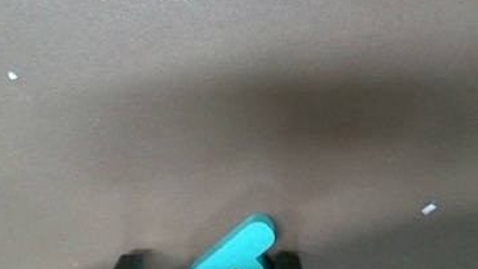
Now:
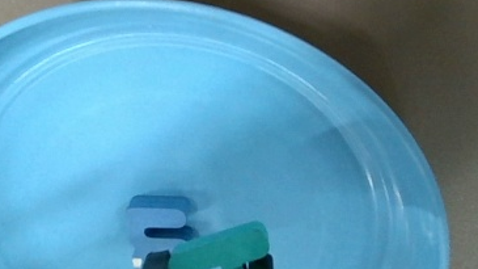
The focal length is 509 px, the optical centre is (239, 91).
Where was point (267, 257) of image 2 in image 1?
on the gripper
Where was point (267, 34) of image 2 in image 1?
out of view
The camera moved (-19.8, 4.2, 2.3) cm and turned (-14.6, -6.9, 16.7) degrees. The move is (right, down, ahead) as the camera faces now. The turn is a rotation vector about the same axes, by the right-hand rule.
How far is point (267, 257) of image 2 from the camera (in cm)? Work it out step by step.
Same point in image 1: it moves with the camera, so can't triangulate
Estimated depth ~ 15.7 cm
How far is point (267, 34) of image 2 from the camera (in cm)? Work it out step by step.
Same point in image 1: out of view, so can't triangulate
Estimated depth ~ 14.3 cm
